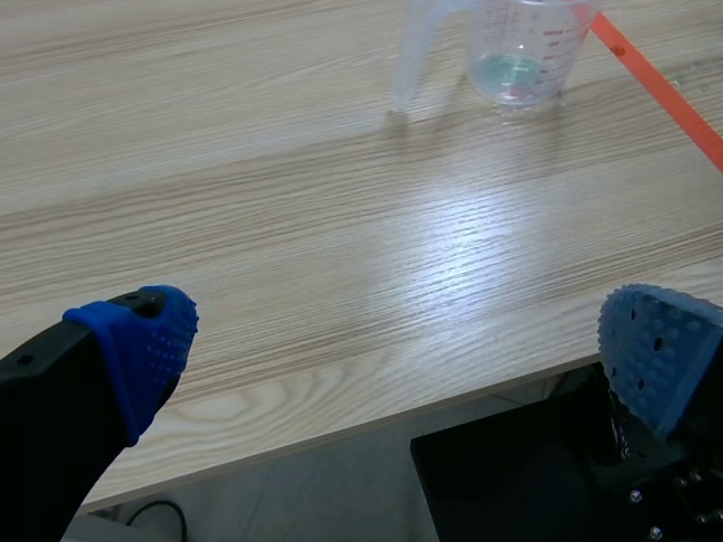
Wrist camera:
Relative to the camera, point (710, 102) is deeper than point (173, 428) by 11 cm.
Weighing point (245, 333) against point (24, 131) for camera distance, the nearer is point (245, 333).
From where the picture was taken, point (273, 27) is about 43 cm away.
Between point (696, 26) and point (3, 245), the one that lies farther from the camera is point (696, 26).
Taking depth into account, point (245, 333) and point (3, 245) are 18 cm apart.
